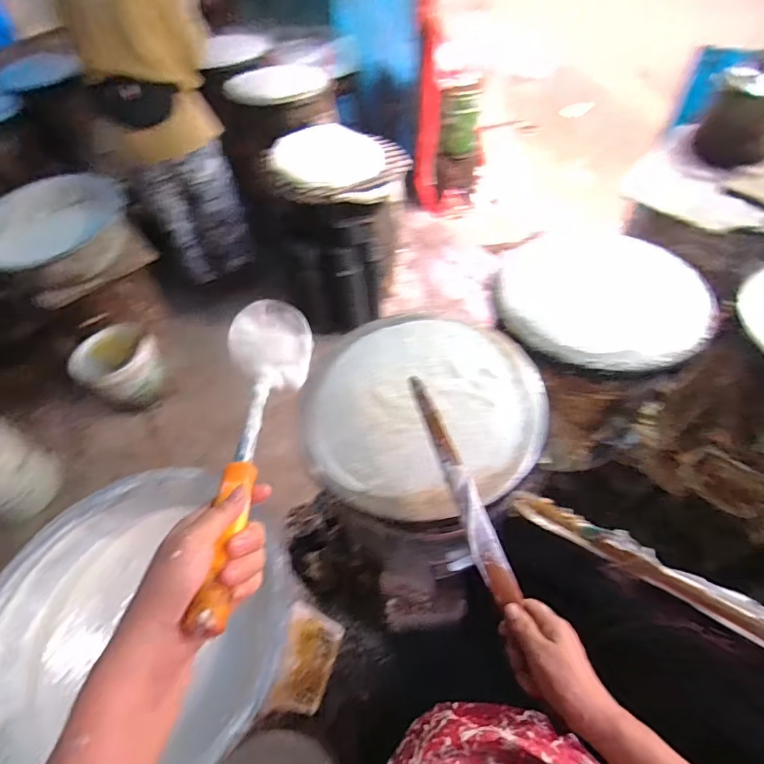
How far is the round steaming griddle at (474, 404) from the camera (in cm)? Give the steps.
Edge pixels: (301, 418), (548, 418)
Real span ≈ 38.3 cm
Span in pixels = 548 - 301 = 247 px
Focal length ≈ 440 px
Depth = focal length · real span / span in pixels = 440 · 38.3 / 247 = 68.2 cm
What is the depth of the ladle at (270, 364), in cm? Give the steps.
Edge pixels: (274, 300), (221, 633)
Real span ≈ 33.4 cm
Span in pixels = √((274 - 221)² + (633 - 300)²) = 337 px
Depth = focal length · real span / span in pixels = 440 · 33.4 / 337 = 43.6 cm
